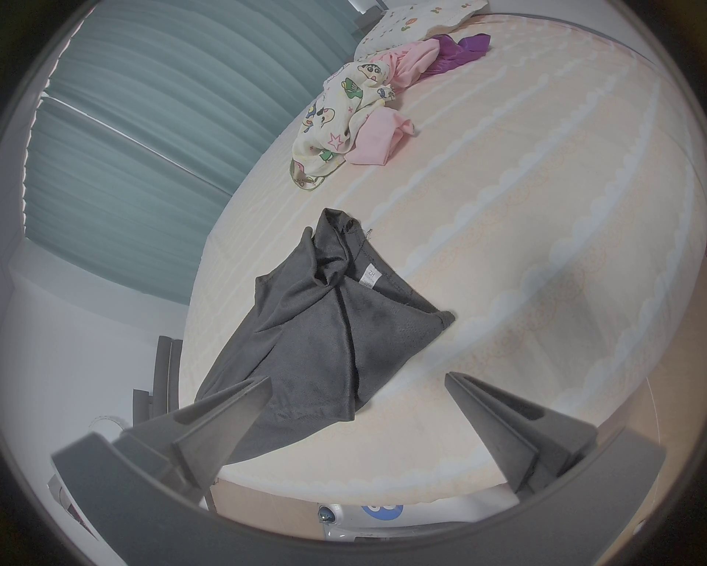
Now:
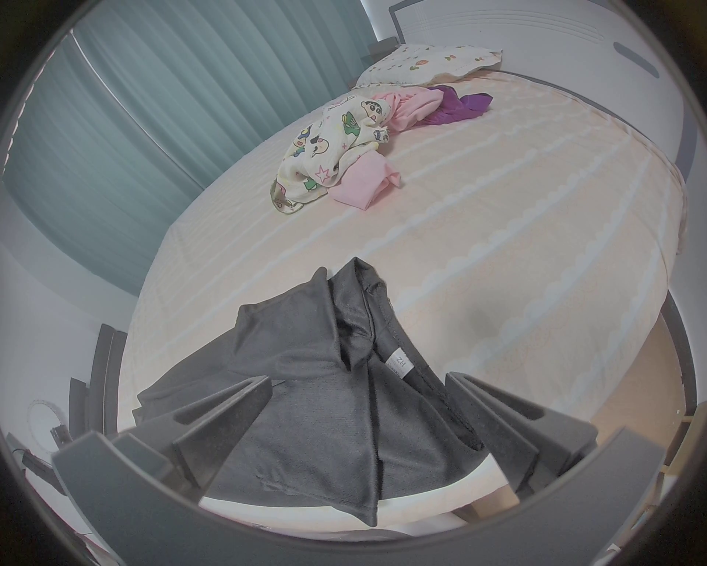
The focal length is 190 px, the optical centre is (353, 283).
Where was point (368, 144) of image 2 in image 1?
[374, 103]
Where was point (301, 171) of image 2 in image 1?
[315, 144]
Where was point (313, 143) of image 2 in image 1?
[319, 114]
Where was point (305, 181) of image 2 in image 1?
[321, 154]
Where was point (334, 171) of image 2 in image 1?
[346, 136]
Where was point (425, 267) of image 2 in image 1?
[455, 203]
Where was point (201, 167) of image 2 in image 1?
[223, 175]
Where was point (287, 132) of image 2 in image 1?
[297, 120]
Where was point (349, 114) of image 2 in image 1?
[348, 80]
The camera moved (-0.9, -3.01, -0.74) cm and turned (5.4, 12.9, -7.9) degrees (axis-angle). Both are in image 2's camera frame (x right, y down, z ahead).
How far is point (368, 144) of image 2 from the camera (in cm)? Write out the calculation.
Match in image 1: (374, 103)
Lens distortion: too large to triangulate
Estimated depth ≈ 25.8 cm
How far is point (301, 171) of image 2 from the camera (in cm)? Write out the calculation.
Match in image 1: (315, 144)
Lens distortion: too large to triangulate
Estimated depth ≈ 26.9 cm
